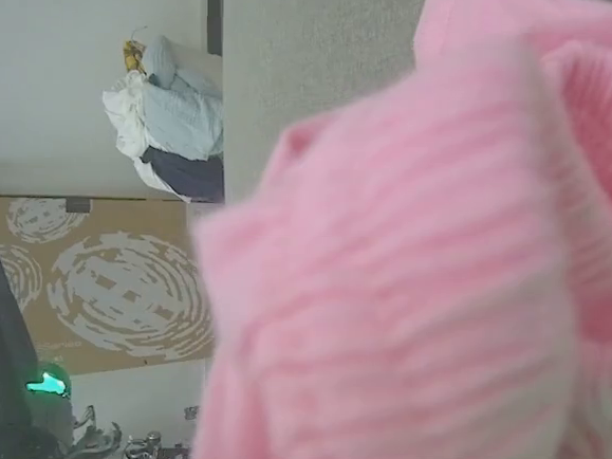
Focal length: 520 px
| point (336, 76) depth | 26.3 cm. |
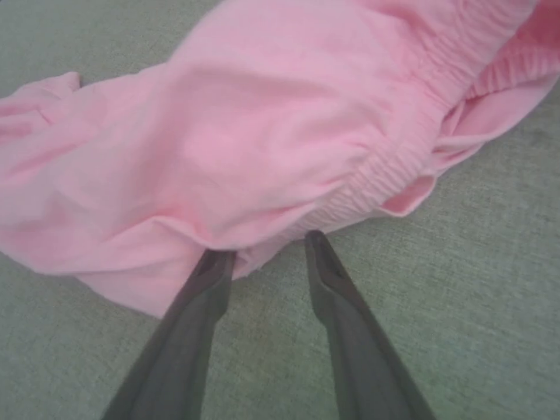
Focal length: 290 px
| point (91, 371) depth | 12.4 cm. |
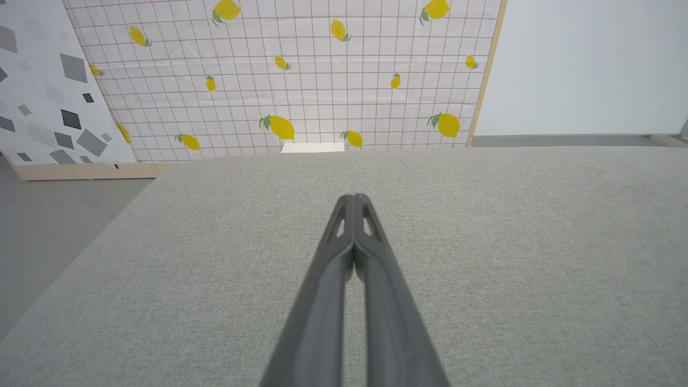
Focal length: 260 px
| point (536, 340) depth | 18.9 cm. |
